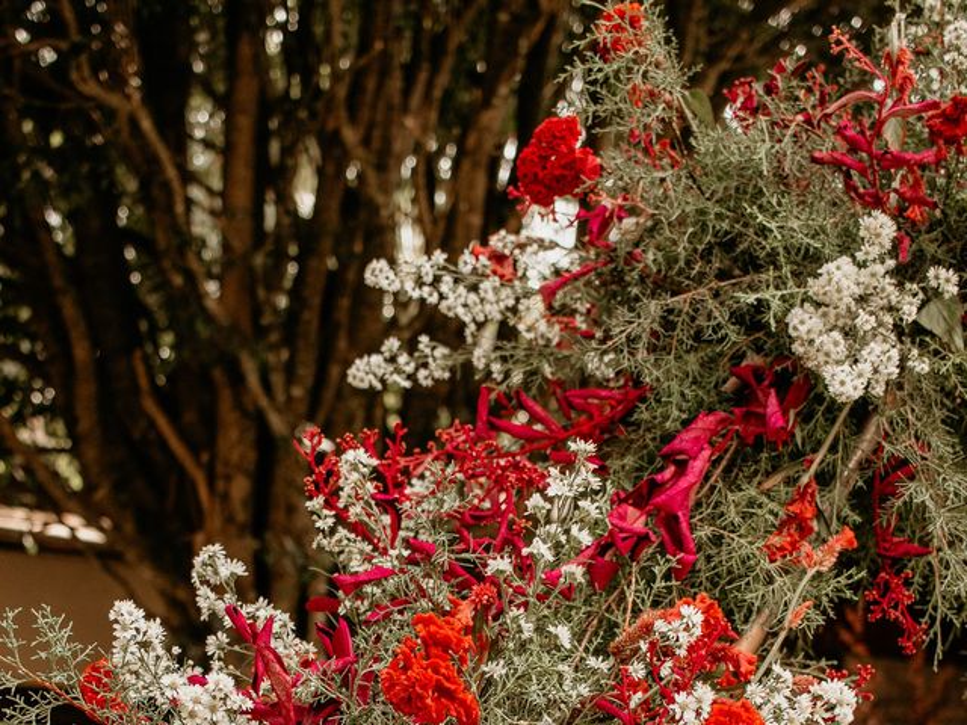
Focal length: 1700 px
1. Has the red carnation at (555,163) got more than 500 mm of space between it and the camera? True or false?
True.
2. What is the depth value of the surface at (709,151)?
1175 mm.
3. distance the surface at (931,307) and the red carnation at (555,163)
272 mm.
